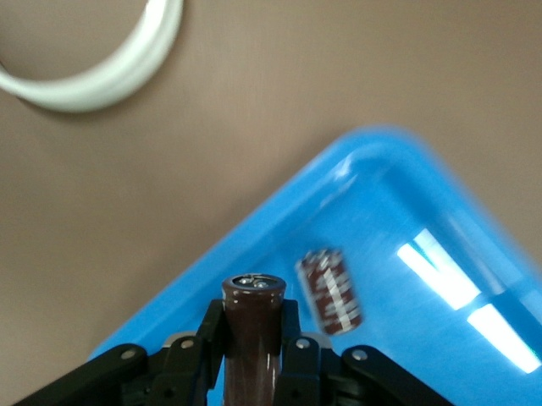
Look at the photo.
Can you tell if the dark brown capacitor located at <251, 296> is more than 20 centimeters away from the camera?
No.
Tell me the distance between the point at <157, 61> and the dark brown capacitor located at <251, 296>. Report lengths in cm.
Looks like 17.5 centimeters.
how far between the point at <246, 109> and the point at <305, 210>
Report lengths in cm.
8.2 centimeters or so.
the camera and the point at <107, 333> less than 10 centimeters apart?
No.
